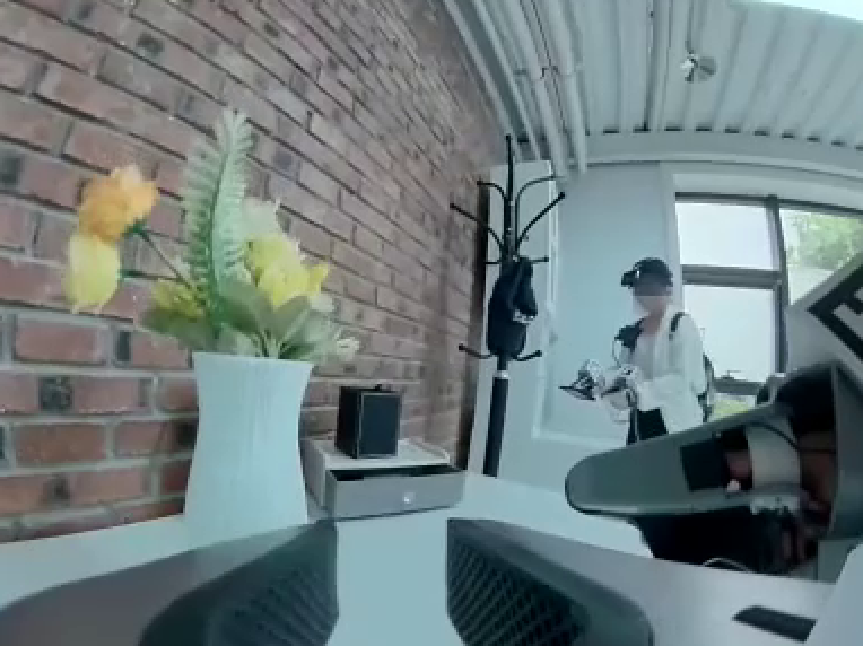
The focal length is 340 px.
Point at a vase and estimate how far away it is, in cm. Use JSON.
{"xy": [249, 443], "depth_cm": 20.5}
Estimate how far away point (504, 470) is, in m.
1.336
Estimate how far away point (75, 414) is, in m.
0.329
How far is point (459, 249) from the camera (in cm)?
132.9
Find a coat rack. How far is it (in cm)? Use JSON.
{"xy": [500, 400], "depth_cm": 106.6}
